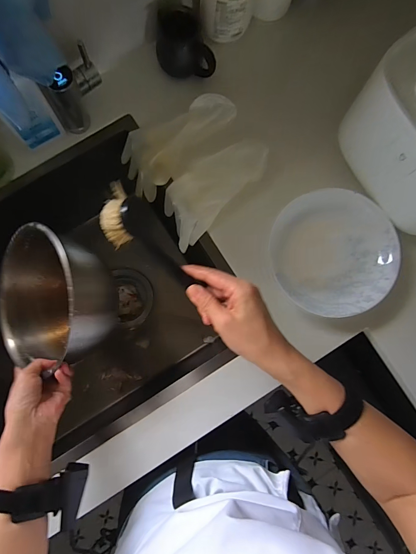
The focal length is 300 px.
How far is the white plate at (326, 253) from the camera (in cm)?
47.1
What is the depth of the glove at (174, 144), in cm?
52.0
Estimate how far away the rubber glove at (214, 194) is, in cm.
51.2
